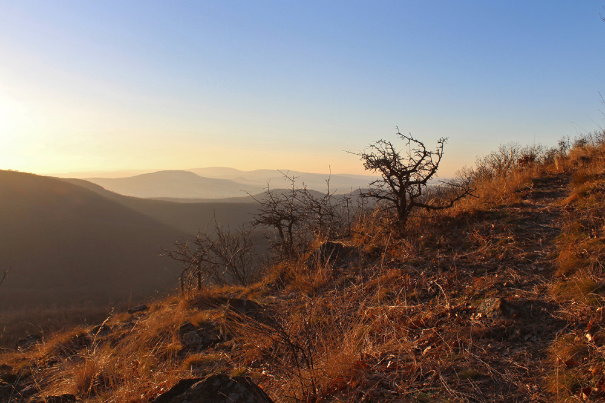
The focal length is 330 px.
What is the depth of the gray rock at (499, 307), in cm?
284.8
